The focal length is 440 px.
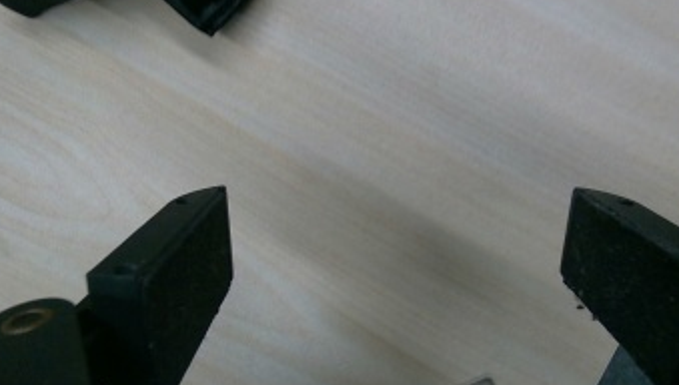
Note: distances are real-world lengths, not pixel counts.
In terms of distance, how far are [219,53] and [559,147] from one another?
118 millimetres

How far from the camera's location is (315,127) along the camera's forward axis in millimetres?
146

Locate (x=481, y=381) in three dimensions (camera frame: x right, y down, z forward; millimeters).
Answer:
(46, 60, 138)

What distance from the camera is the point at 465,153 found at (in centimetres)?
14.0

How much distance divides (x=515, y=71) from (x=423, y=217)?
5.6cm

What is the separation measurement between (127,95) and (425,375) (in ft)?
0.453

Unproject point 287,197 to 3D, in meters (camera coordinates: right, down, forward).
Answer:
(-0.017, 0.002, 0.146)

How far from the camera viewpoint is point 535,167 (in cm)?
13.7

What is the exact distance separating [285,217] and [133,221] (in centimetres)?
5.3

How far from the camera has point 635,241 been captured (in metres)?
0.073

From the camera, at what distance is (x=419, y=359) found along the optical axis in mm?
140

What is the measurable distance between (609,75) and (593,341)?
85 mm

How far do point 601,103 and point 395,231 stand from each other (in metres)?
0.078

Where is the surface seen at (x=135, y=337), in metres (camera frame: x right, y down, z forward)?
(-0.030, 0.021, 0.066)

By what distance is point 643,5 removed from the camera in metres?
0.134

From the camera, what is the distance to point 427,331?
0.140 meters

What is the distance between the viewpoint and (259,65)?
0.148 meters

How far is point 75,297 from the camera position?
15.3 centimetres
